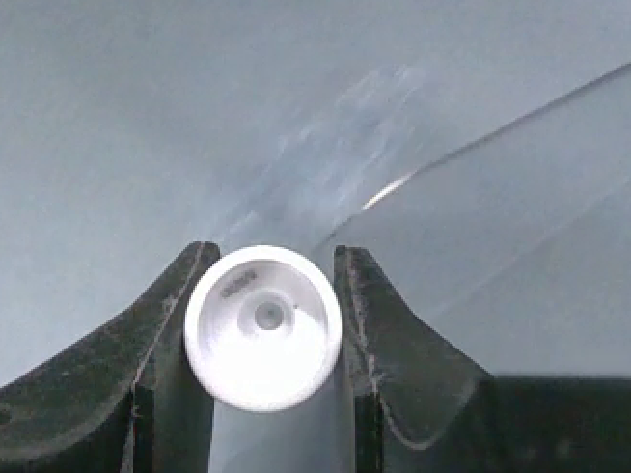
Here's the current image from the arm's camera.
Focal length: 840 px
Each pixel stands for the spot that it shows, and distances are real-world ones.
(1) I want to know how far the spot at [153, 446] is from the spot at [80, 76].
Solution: about 10.9 centimeters
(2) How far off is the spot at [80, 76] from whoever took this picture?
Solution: about 17.6 centimeters
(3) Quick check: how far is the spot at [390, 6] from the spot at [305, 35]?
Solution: about 2.0 centimeters
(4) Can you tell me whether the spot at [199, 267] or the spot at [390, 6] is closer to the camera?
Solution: the spot at [199, 267]
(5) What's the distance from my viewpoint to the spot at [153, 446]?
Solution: about 8.9 centimeters
